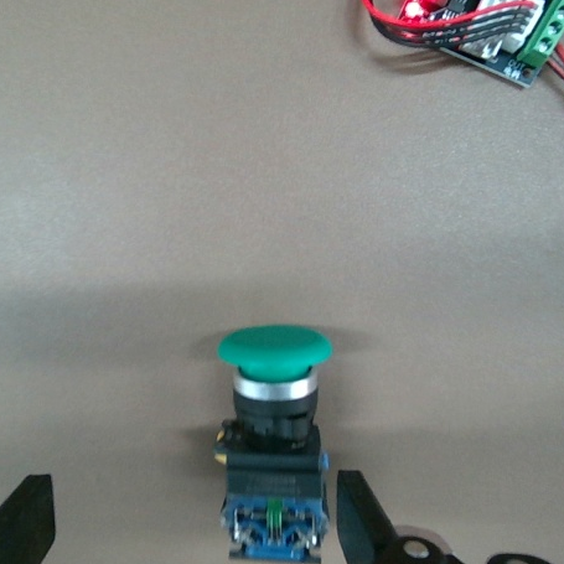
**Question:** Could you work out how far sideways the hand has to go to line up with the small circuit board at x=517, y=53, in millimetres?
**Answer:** Probably 103 mm to the right.

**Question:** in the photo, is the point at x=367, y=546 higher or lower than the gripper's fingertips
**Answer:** In the photo, the point at x=367, y=546 appears lower than the gripper's fingertips.

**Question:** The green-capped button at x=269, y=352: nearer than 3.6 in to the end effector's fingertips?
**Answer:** yes

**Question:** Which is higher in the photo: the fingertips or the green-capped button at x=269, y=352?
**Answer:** In the photo, the green-capped button at x=269, y=352 appears higher than the fingertips.

